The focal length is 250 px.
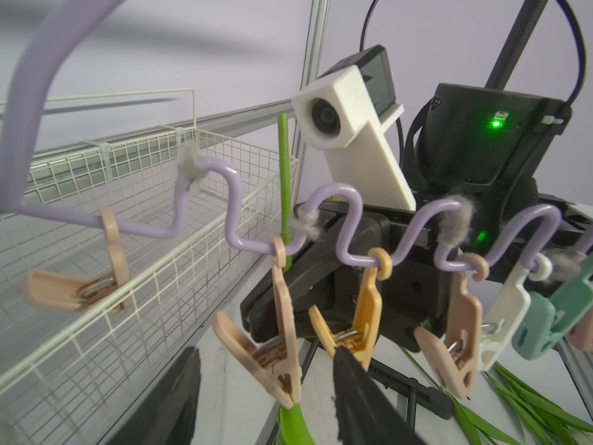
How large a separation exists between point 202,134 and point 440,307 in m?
0.31

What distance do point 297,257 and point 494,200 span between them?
0.488ft

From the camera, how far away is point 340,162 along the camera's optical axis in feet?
0.52

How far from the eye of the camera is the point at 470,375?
134 mm

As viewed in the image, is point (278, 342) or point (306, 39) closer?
point (278, 342)

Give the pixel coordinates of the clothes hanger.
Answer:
[15,135]

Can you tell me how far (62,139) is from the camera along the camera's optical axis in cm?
19.7

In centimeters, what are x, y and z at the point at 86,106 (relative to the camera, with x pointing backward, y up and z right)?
(-20.8, 10.0, -19.4)

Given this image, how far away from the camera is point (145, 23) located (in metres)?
0.23

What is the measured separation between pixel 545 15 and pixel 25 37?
0.73 meters

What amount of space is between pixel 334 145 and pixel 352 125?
0.59 inches

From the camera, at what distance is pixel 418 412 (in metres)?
0.48

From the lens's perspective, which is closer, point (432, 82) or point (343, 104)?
point (343, 104)

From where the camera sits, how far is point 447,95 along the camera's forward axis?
0.17 m

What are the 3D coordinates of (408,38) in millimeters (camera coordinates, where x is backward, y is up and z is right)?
(-555, 366, 232)

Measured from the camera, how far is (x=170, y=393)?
65 mm

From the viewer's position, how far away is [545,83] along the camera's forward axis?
1.686 feet

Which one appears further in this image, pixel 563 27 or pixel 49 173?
pixel 563 27
